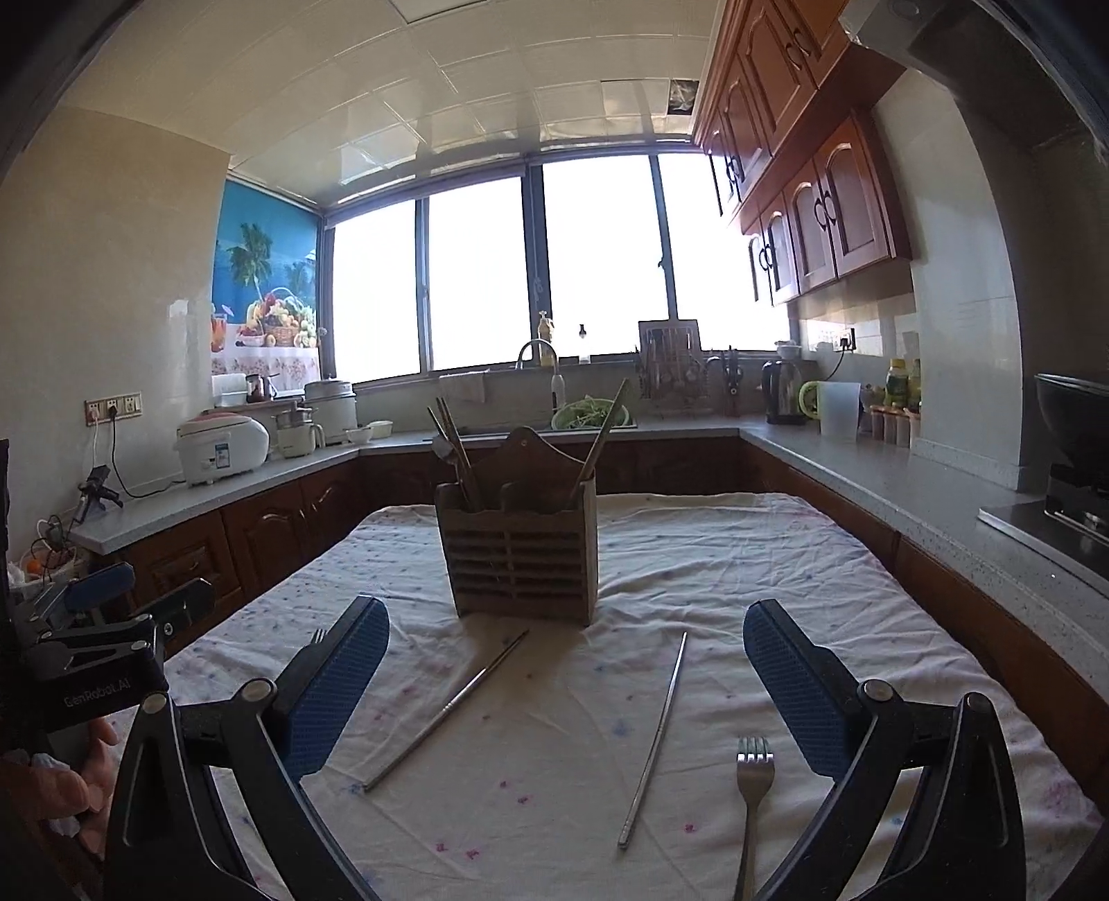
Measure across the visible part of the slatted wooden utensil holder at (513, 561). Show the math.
True size ≈ 18.9 cm
Opposite edges: (516, 430), (516, 616)
Apparent size = 616 - 430 = 186 px
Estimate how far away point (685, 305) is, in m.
1.955
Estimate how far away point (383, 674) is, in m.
0.318
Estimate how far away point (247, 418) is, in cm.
113.4
